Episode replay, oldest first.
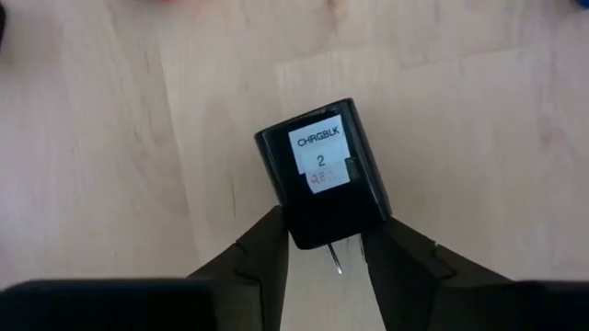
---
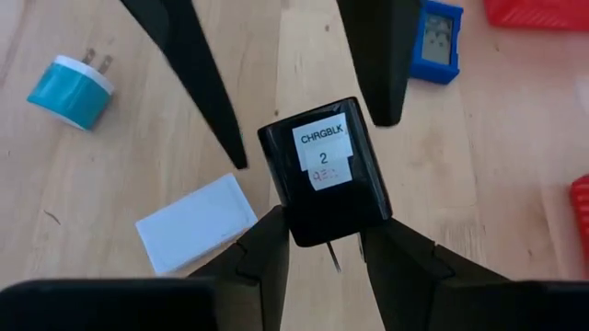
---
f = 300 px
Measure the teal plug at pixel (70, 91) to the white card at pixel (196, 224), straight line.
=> ~10.9 cm.
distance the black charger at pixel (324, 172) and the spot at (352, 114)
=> ~1.8 cm.
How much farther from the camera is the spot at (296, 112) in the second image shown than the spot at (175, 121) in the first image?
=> 8.3 cm.
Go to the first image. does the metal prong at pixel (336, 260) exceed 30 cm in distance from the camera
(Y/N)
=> N.
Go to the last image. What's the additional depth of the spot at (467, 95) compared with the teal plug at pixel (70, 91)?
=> ~4.9 cm.
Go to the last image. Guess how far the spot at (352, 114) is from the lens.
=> ~8.5 cm.
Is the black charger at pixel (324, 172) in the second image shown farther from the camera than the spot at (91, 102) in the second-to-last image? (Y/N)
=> N.
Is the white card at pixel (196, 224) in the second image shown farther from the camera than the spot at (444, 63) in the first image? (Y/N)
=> Y.
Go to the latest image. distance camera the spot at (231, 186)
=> ~17.8 cm.
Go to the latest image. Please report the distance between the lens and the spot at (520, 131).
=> ~21.9 cm.
